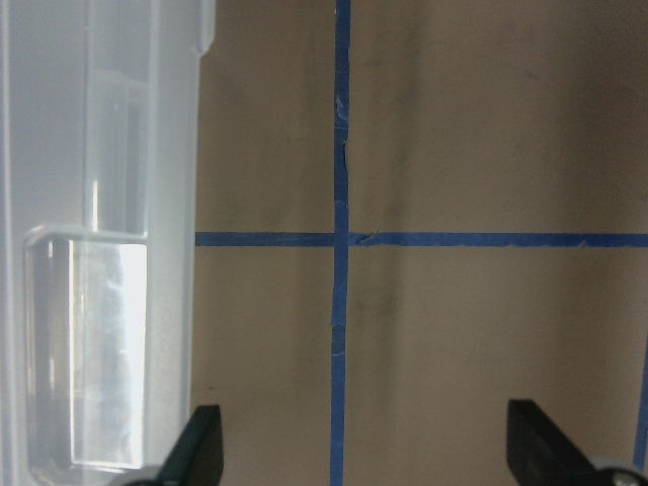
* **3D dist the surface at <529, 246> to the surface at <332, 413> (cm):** 19
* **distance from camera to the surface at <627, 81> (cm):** 33
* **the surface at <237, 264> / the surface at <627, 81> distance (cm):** 30
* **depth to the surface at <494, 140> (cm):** 33
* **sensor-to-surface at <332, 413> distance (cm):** 35
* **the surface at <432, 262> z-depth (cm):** 34
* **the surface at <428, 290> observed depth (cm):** 34
